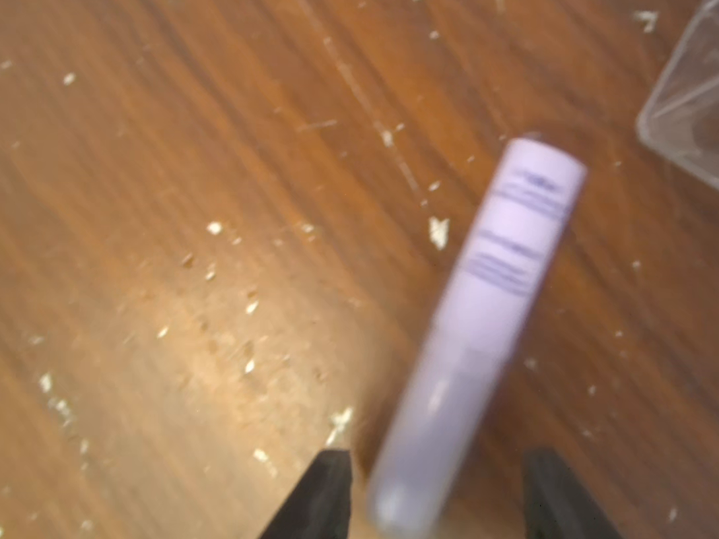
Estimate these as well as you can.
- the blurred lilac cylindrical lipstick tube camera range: 10.3 centimetres
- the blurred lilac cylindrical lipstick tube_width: 2.0 centimetres
